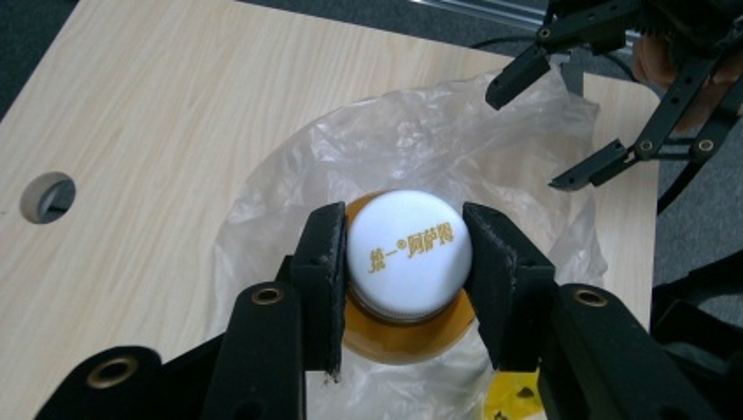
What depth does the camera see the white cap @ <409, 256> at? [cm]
Roughly 9.0 centimetres.
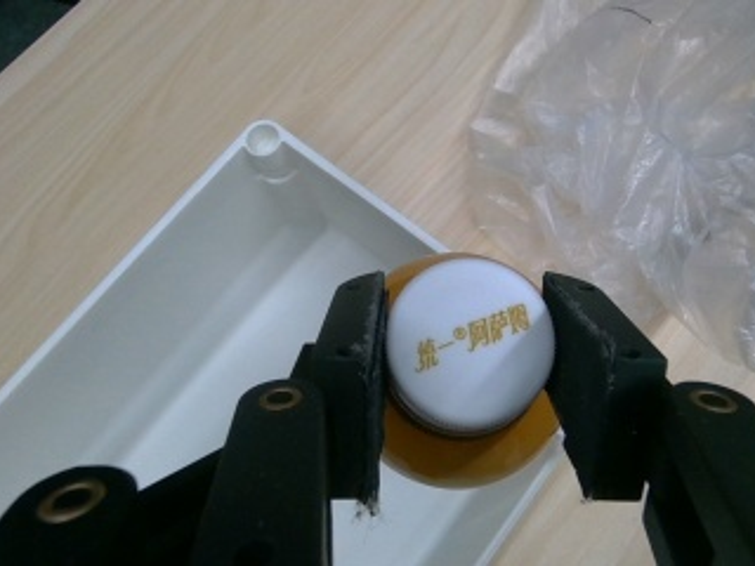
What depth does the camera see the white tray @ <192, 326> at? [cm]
Roughly 29.3 centimetres.
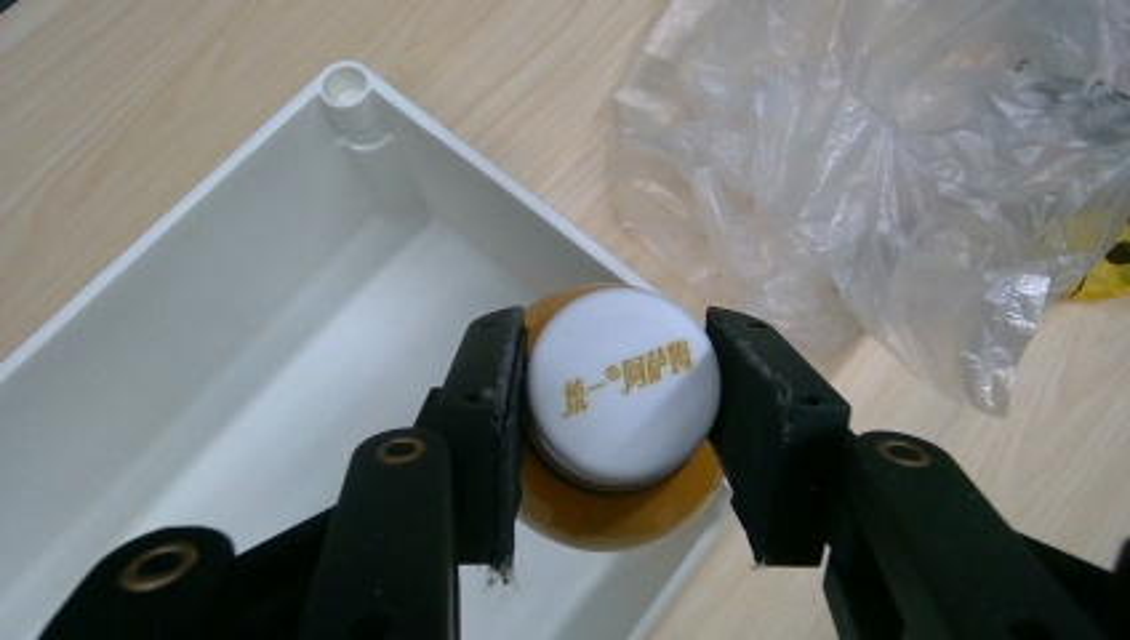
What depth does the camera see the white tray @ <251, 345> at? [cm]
Roughly 25.5 centimetres.
